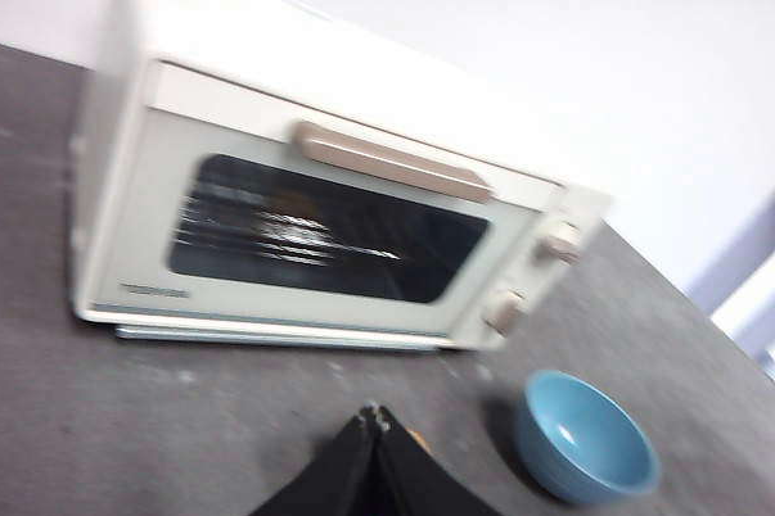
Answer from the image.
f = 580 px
The axial distance from the jaws to the blue bowl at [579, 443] is 339 mm.
Laterally, the blue bowl lies away from the gripper tips by 181 mm right.
